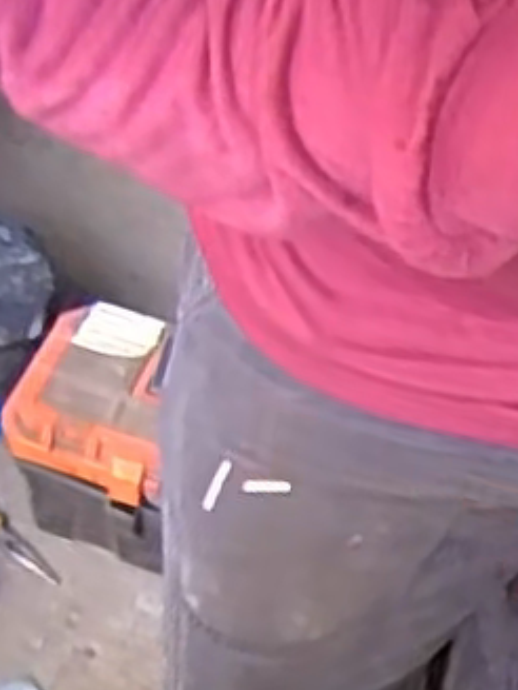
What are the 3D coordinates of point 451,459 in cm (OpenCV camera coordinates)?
(8.6, 5.1, 59.1)

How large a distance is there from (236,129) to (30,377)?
1029mm

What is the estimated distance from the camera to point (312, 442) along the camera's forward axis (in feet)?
1.913

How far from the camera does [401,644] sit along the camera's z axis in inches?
27.76

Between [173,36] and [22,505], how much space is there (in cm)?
121.2

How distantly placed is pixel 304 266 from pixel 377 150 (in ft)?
0.791

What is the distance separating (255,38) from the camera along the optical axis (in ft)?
1.022

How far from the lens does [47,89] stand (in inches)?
13.83

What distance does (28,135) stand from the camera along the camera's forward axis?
2.056 metres

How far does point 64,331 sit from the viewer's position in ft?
4.519

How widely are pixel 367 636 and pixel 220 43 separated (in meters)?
0.439

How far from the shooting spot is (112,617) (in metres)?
1.370

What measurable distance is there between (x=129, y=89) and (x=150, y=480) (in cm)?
96.5

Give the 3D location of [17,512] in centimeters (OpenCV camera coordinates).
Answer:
(-27.5, 19.0, 147.7)

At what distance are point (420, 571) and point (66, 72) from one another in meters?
0.385

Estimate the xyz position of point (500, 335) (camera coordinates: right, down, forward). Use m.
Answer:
(0.097, -0.004, 0.530)

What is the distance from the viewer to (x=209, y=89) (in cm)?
32.7

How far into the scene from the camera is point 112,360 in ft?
4.369
